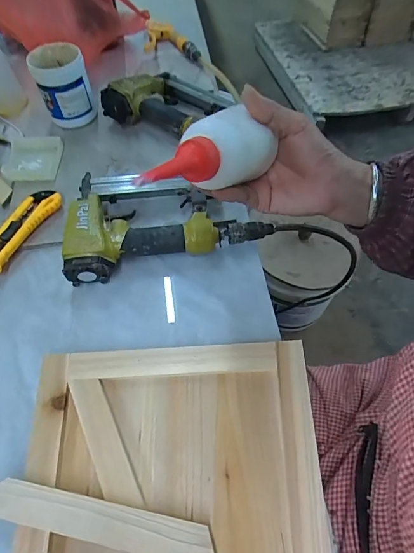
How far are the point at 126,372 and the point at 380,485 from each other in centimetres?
24.1

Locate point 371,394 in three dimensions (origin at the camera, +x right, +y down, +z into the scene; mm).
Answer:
(178, 127, 385)

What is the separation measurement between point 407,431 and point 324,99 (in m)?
1.65

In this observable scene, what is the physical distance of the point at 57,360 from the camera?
354mm

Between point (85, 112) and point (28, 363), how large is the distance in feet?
1.30

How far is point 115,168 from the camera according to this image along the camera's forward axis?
518 millimetres

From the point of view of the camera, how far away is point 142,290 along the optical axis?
412 mm

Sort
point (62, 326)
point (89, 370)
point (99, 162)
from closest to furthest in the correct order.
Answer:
point (89, 370) → point (62, 326) → point (99, 162)

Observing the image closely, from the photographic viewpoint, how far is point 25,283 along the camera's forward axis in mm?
426

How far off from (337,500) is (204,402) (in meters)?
0.15

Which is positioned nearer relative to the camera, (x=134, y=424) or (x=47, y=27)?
(x=134, y=424)

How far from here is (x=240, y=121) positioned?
0.27m

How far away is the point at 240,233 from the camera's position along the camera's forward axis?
42.7 cm

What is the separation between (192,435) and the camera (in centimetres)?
32.1

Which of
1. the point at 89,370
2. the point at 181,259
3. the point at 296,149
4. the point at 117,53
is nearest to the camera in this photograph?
the point at 296,149

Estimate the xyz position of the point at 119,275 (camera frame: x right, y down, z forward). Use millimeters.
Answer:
(-105, -1, 427)

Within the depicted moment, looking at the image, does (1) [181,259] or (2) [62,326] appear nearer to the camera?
(2) [62,326]

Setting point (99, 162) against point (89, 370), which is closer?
point (89, 370)

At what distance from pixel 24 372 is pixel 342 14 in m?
1.69

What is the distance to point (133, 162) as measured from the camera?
1.746 feet

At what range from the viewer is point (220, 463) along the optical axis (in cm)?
30.8

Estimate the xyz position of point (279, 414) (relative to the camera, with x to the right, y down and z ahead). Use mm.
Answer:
(68, 128, 332)

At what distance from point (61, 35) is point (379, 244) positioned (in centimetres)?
61.7
